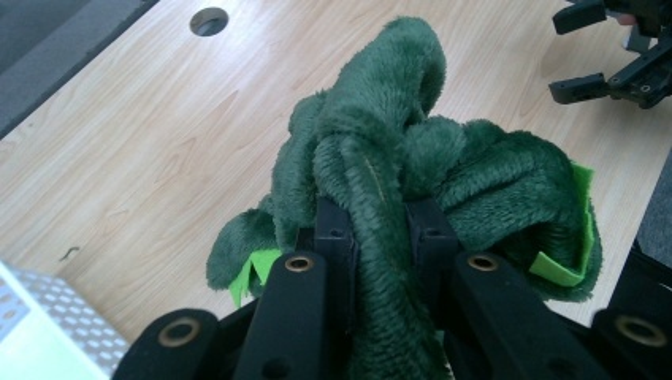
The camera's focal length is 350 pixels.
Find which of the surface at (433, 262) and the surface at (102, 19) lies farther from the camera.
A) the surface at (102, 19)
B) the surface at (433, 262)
A
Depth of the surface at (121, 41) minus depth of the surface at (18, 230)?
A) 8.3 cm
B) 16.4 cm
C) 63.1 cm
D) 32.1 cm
A
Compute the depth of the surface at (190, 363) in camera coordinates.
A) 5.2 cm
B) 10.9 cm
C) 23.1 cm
A
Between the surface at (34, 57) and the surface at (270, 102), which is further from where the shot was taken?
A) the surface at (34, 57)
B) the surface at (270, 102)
A
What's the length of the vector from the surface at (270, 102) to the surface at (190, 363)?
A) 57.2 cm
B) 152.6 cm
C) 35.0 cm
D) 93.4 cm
C
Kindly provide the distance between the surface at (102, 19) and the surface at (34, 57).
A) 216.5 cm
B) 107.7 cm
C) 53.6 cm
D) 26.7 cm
D
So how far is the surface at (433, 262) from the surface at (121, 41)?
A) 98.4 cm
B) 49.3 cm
B
